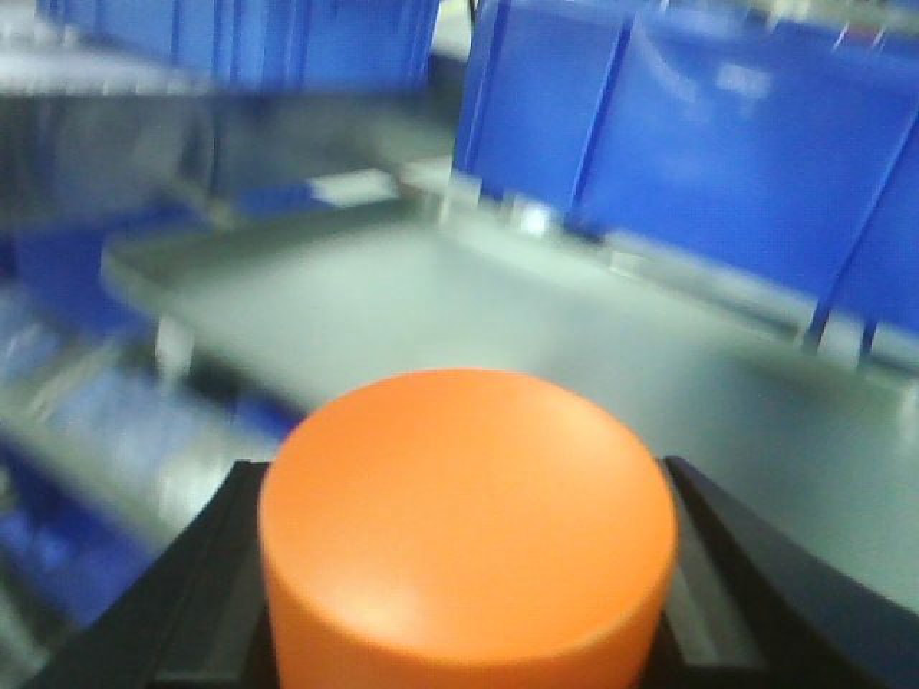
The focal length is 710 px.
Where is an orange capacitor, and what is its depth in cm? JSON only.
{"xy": [467, 530], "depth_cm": 7.3}
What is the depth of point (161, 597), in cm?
7.9
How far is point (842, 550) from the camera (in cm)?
26.2
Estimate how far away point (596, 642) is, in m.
0.07
